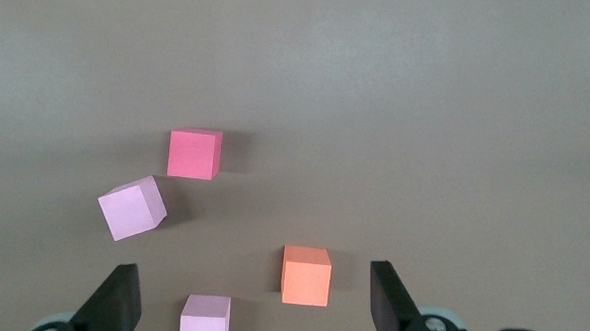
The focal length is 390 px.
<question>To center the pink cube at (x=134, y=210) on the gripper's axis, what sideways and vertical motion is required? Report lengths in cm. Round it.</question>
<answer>left: 18 centimetres; down: 9 centimetres</answer>
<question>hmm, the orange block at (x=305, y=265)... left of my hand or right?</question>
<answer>right</answer>
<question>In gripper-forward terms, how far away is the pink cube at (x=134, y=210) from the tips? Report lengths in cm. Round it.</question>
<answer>35 centimetres</answer>
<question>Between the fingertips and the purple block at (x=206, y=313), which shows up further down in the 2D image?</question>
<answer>the purple block at (x=206, y=313)</answer>
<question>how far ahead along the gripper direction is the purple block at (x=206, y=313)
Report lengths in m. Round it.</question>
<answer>0.36 metres</answer>
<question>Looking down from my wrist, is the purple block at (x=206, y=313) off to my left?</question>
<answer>yes</answer>
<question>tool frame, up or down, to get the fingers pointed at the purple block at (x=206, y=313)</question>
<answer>down</answer>
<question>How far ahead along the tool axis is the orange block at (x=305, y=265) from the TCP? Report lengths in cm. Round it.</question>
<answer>35 centimetres</answer>
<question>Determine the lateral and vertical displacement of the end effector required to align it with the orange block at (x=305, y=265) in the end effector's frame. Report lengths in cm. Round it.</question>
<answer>right: 5 centimetres; down: 17 centimetres</answer>
